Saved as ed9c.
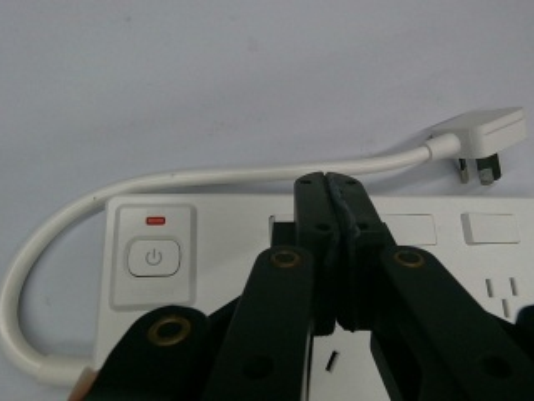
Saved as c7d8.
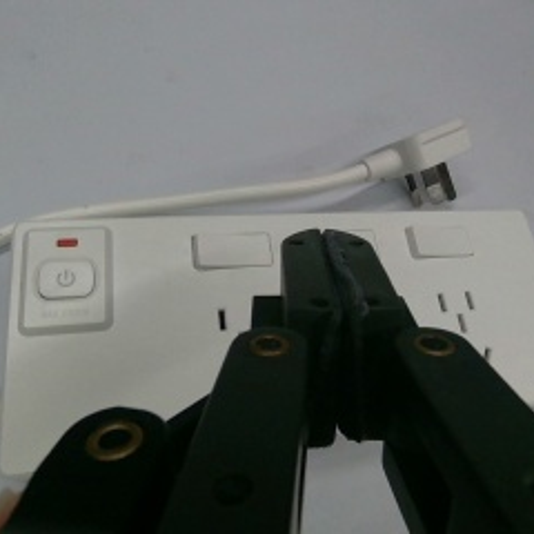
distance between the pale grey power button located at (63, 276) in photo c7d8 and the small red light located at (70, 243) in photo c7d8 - 0.5 in
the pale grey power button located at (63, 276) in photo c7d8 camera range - 6.4 in
